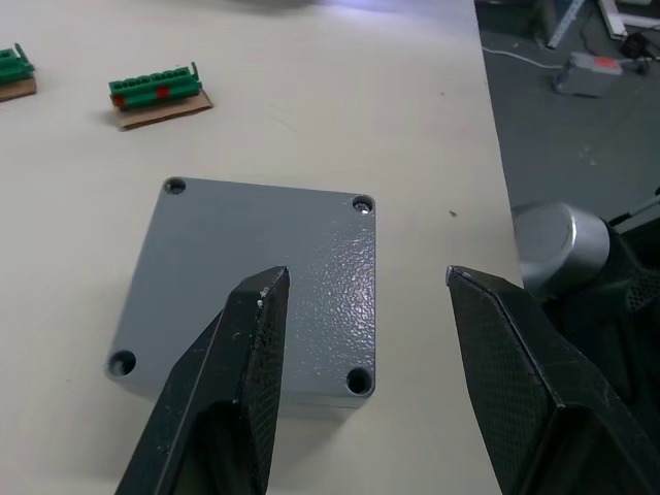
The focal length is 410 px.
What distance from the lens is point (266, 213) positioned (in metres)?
0.142

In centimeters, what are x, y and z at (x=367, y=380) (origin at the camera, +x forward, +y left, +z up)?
(11.6, -1.1, -3.8)

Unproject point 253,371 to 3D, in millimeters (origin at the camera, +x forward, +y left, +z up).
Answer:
(62, 12, -19)

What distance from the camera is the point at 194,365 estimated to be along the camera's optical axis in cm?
6.2

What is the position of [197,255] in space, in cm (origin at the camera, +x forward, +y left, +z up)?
(13.2, 4.3, -0.3)

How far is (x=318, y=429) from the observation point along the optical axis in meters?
0.157

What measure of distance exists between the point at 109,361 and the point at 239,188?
0.069 m

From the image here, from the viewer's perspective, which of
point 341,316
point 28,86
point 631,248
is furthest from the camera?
point 631,248

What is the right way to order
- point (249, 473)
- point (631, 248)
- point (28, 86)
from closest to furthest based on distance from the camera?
point (249, 473) → point (28, 86) → point (631, 248)

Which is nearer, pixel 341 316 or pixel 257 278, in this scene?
pixel 257 278

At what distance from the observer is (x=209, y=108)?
0.242 metres

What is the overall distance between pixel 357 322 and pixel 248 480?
0.069 meters

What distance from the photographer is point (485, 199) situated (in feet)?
0.764

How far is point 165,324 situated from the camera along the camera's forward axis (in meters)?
0.119

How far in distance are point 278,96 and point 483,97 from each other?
0.465ft

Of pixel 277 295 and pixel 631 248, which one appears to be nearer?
pixel 277 295

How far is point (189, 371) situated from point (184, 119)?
20.9 cm

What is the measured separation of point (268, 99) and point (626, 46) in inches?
61.74

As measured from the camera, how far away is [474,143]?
256mm

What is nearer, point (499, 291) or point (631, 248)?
point (499, 291)

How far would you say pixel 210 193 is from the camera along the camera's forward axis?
0.471 ft

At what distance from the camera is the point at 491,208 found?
0.230m

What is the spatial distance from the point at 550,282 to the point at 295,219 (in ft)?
0.846
